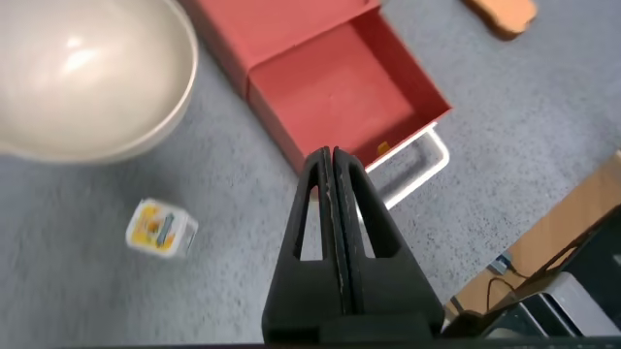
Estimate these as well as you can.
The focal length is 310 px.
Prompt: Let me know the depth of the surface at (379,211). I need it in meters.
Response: 0.089 meters

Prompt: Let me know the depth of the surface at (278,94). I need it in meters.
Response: 0.401 meters

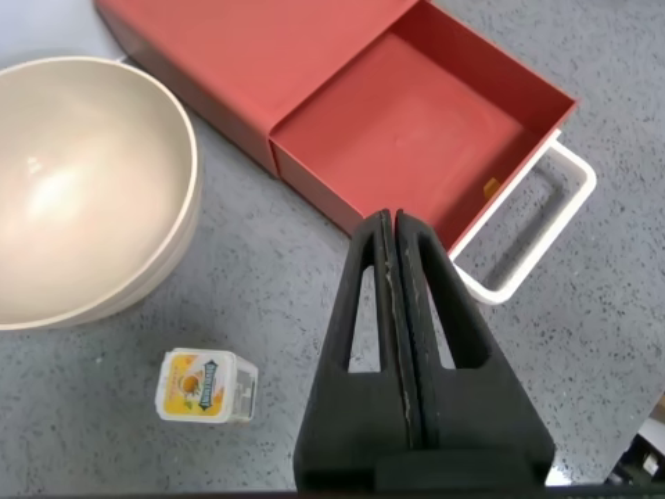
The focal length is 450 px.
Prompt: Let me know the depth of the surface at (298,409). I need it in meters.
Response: 0.334 meters

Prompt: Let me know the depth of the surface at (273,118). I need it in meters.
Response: 0.328 meters

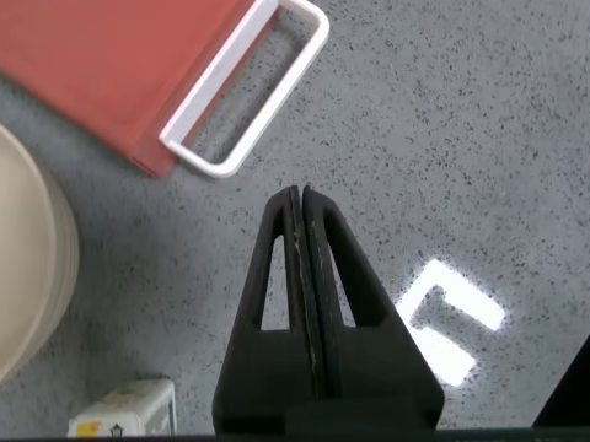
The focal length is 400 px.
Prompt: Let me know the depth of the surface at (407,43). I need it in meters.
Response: 0.341 meters

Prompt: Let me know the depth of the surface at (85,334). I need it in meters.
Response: 0.303 meters

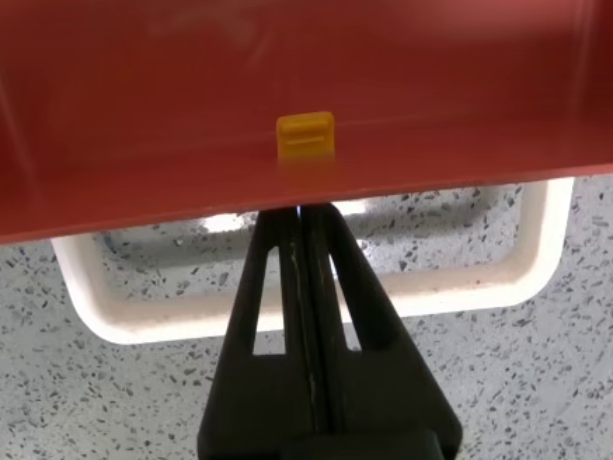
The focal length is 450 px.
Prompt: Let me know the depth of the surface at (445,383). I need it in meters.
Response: 0.206 meters

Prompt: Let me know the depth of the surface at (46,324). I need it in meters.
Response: 0.174 meters

